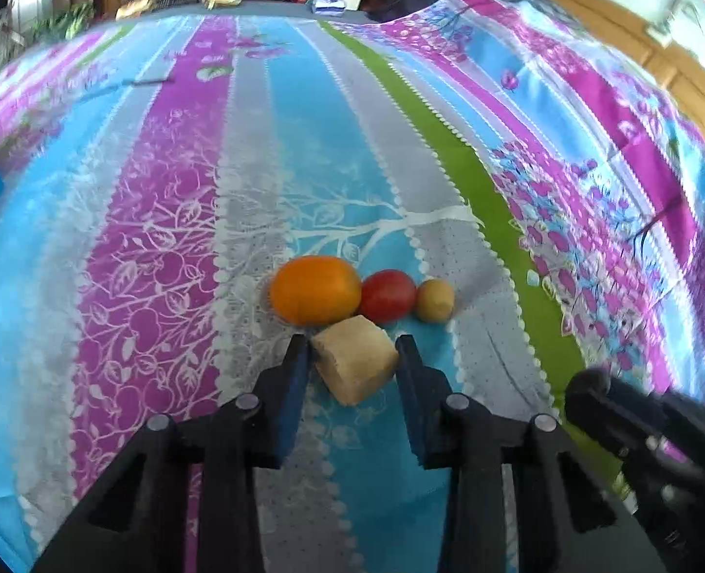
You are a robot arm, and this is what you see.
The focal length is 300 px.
is the pale tan blocky fruit near (x=355, y=365) closer than 5 cm to the camera
Yes or no? no
The red fruit near (x=388, y=296) is how far from the camera, in cm? Answer in a sentence. The picture puts the red fruit near (x=388, y=296) at a depth of 13.3 cm.
in the picture how much farther away point (x=384, y=527) is than point (x=492, y=434)
Answer in cm. Answer in a sentence. The difference in camera distance, point (x=384, y=527) minus point (x=492, y=434), is 3.0 cm.
Let me know the depth of the small yellow fruit near (x=434, y=300). Answer in cm. Answer in a sentence. The scene depth at the small yellow fruit near (x=434, y=300) is 14.2 cm.
please estimate depth for point (x=518, y=249)
Answer in cm. Tell me briefly. Point (x=518, y=249) appears at a camera distance of 19.8 cm.
what depth is point (x=136, y=361) at
Answer in cm. Tell me briefly. Point (x=136, y=361) has a depth from the camera of 10.0 cm.
